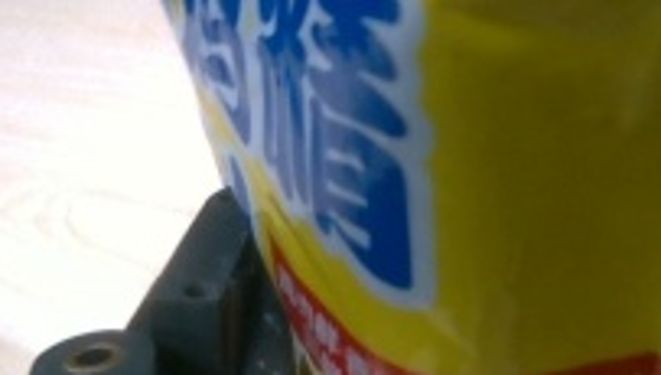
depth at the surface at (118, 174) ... 325 millimetres.
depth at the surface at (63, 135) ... 365 millimetres.
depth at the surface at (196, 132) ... 346 millimetres.
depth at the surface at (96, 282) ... 262 millimetres.
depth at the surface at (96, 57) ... 446 millimetres.
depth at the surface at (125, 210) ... 298 millimetres.
